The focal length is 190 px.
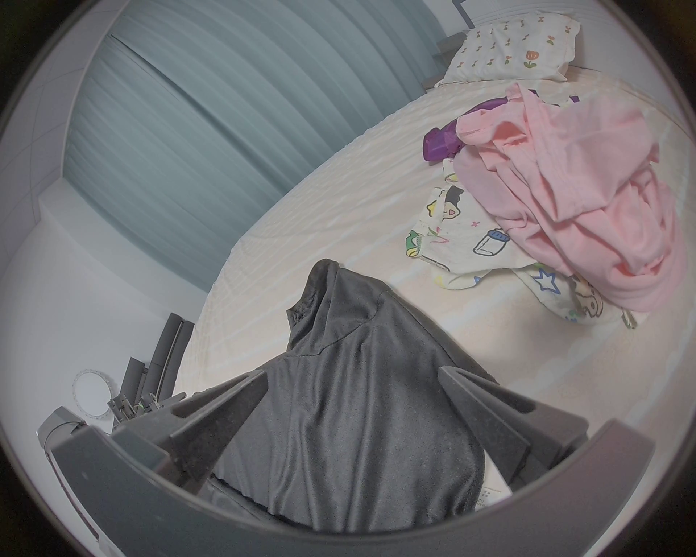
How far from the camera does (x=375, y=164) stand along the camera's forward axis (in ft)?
1.51

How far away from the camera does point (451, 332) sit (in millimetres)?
148

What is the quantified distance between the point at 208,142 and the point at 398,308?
163.2 cm

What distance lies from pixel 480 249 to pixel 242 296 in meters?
0.59

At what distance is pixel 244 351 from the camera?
342 millimetres

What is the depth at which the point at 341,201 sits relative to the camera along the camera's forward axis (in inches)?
17.54

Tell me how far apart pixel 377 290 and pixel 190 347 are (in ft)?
2.98

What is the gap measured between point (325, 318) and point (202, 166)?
1.62 metres

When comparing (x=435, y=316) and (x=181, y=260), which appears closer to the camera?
(x=435, y=316)

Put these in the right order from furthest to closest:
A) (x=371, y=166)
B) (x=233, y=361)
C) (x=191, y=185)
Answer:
(x=191, y=185), (x=371, y=166), (x=233, y=361)

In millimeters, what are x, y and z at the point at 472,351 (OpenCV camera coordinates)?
(101, 58, 129)

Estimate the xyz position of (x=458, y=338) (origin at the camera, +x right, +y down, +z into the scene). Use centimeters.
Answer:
(9.4, 5.1, 14.2)

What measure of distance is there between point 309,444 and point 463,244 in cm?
24.4

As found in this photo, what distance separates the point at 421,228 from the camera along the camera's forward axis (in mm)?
212

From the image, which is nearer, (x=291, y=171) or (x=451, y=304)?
(x=451, y=304)

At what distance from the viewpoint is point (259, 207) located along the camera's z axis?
1389 millimetres

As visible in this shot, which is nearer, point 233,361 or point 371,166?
point 233,361

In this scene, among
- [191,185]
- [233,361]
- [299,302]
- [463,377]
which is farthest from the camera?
[191,185]

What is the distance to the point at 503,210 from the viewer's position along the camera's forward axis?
0.386 ft

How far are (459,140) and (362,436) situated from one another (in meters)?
0.39

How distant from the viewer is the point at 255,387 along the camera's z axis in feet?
0.25

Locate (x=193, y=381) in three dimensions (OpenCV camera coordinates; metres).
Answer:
(-0.511, 0.337, 0.460)

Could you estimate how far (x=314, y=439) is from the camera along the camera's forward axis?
15.4cm
